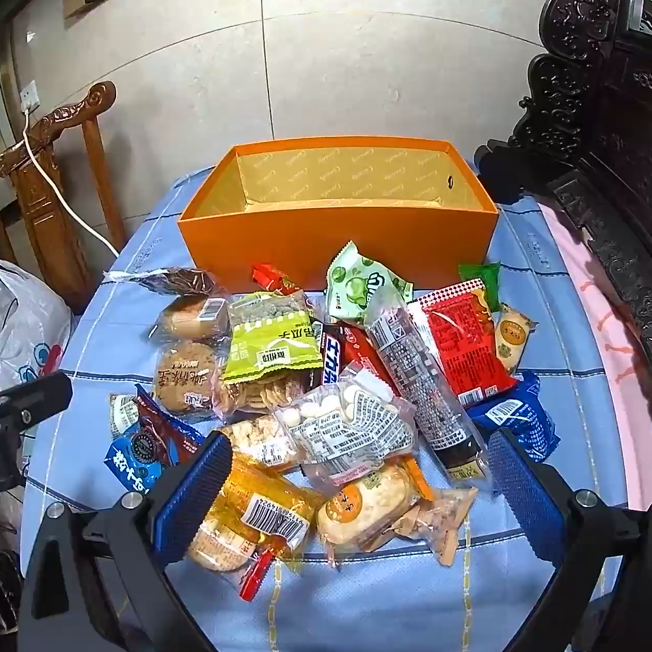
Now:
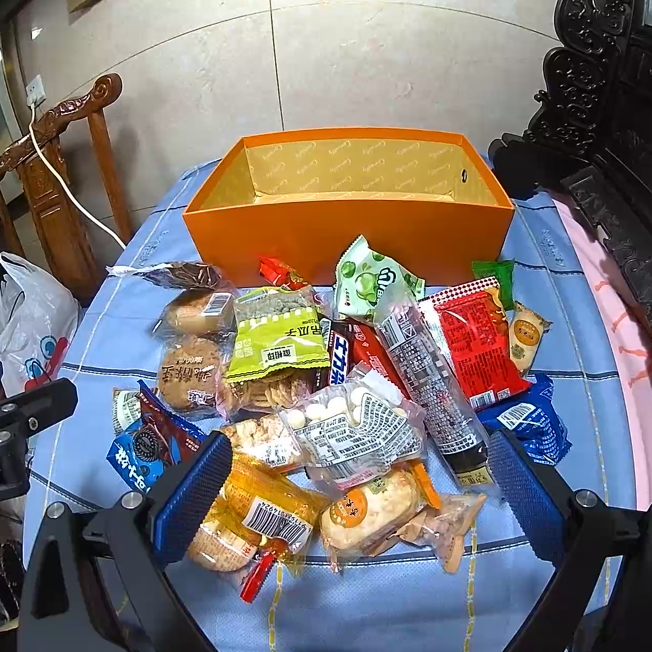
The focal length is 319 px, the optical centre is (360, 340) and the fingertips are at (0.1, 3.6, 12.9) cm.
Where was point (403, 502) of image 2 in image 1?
[397, 495]
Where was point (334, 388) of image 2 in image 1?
[327, 387]
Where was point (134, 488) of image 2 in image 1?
[133, 490]
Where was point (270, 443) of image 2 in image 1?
[266, 443]
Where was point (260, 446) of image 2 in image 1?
[257, 446]
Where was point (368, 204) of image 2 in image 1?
[357, 211]
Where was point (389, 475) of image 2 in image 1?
[382, 470]
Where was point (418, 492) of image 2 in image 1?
[411, 486]
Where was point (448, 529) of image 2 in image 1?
[442, 523]
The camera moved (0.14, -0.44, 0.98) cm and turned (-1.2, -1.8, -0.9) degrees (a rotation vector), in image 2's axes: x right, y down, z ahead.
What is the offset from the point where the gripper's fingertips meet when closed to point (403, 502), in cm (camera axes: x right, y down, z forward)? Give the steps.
In image 1: (397, 495)
Lens distortion: too large to triangulate
Depth by eye ~ 18.4 cm
Right of the camera ~ 2.8 cm
Down from the camera ~ 10.3 cm
Offset = (right, down, depth) - fingertips = (2.8, 10.3, 18.4) - (0.1, 3.6, 12.9) = (2.7, 6.7, 5.5) cm
Between the fingers? no
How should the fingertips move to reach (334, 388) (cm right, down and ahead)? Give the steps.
In image 1: (327, 387)
Lens distortion: small
With the camera's turn undone = (327, 387) rotated by (1.2, 1.8, 0.9) degrees = (337, 380)
Parallax in y = 380 - 388 = -8 px, too small to triangulate
Depth by eye ~ 20.6 cm
Right of the camera = (x - centre x) * depth / focal length = (334 - 360) * 20.6 / 319 = -1.7 cm
Down from the camera = (y - centre y) * depth / focal length = (388 - 340) * 20.6 / 319 = 3.1 cm
Offset = (right, down, depth) - fingertips = (-1.7, 3.1, 20.6) - (0.1, 3.6, 12.9) = (-1.8, -0.5, 7.7) cm
Between the fingers? no
